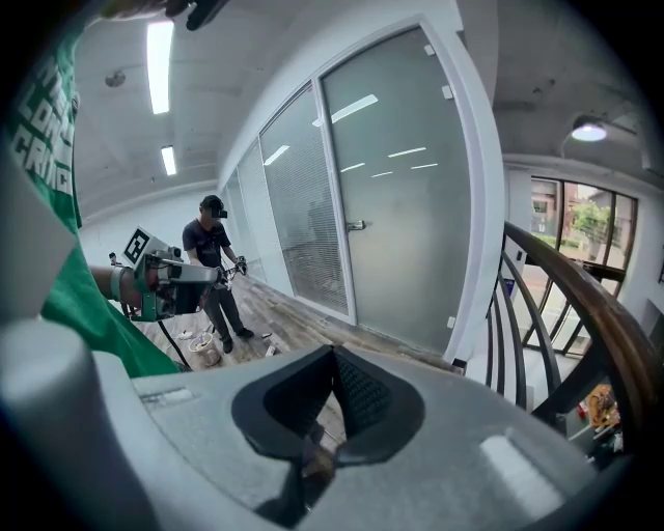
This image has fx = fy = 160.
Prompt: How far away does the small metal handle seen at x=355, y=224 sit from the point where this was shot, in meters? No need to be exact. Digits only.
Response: 1.19

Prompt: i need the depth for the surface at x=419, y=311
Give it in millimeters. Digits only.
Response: 1053

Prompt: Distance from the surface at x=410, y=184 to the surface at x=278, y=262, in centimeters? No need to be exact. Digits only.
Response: 200

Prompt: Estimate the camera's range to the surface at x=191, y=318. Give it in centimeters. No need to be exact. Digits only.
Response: 208

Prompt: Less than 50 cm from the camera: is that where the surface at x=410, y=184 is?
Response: nope

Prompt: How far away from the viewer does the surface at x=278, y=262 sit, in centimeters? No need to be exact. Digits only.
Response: 229

